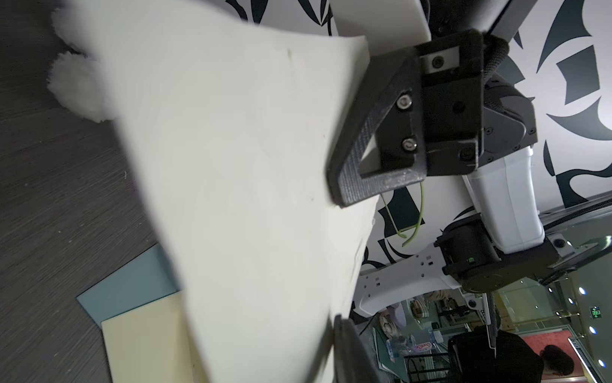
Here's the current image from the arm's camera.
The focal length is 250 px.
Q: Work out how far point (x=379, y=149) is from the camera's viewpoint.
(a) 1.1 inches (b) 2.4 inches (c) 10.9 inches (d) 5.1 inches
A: d
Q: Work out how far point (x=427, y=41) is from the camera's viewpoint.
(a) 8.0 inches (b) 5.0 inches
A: b
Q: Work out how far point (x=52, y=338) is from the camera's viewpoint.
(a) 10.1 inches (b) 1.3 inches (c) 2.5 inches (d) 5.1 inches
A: a
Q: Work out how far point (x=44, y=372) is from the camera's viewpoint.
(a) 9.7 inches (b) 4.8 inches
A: a
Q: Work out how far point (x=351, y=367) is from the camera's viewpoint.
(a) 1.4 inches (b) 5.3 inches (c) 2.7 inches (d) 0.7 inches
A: c
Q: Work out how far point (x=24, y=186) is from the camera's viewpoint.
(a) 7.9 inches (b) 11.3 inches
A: b
